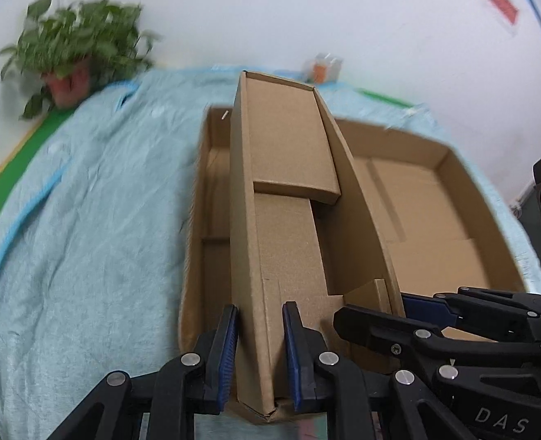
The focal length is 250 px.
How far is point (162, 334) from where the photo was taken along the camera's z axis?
22.9 centimetres

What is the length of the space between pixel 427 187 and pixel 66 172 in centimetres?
67.4

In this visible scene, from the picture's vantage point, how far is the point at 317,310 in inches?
5.82

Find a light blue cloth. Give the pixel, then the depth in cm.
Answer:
(77, 247), 25.9 cm

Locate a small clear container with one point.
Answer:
(321, 68)

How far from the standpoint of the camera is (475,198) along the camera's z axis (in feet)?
1.24

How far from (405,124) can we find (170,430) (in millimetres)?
857

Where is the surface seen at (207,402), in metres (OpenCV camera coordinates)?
(-0.018, 0.053, 0.058)

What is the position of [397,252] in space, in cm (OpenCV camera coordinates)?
(18.9, 4.4, 34.0)

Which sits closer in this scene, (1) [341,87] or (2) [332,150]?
(2) [332,150]

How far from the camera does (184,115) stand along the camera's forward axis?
48.2 centimetres

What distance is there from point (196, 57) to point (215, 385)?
970 mm

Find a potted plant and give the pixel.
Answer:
(77,51)

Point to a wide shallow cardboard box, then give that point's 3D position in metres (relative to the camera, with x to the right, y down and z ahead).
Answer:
[424,205], at (0.286, -0.032, 0.405)

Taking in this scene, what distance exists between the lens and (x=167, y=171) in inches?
14.70

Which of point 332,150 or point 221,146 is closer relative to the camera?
point 332,150

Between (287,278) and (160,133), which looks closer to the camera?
(287,278)

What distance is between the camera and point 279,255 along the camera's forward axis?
166 mm

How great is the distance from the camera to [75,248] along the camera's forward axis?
25.7 centimetres

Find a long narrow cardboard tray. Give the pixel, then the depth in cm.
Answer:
(281,214), 18.2 cm

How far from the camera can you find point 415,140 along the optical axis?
40.8cm

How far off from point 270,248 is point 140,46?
3.025ft
